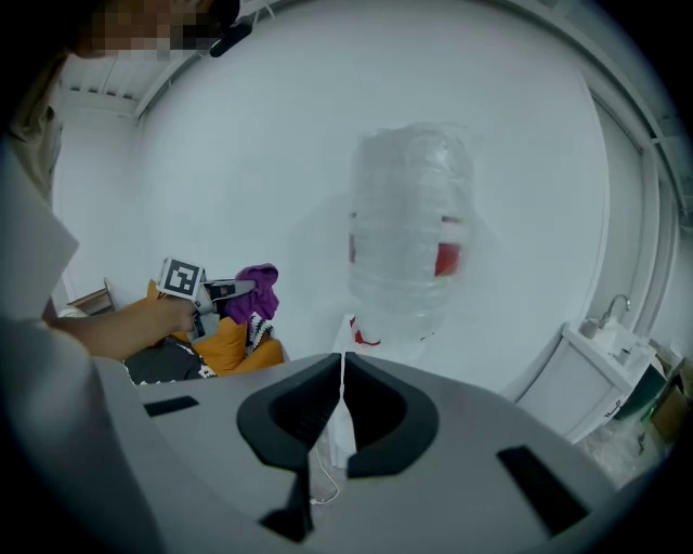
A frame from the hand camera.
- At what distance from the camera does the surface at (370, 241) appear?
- 26.5 centimeters
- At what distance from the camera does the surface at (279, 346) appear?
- 76.1 centimeters
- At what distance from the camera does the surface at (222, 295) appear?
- 27.7 centimeters
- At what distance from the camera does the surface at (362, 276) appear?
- 29.6 centimeters
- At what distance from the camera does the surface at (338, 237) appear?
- 59.1 centimeters
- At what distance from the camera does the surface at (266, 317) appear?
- 37.5 centimeters
